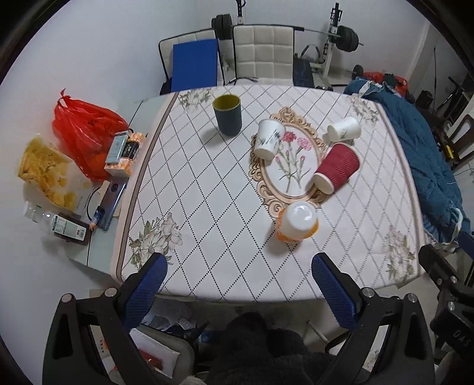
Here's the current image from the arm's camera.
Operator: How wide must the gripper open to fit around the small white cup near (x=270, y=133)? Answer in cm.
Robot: My estimate is 5.6 cm.
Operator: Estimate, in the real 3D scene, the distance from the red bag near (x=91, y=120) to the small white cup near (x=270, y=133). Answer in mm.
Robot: My estimate is 527 mm.
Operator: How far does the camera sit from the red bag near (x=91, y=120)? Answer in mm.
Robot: That's 373 mm.
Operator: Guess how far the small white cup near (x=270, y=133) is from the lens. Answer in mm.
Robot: The small white cup near (x=270, y=133) sits about 397 mm away.
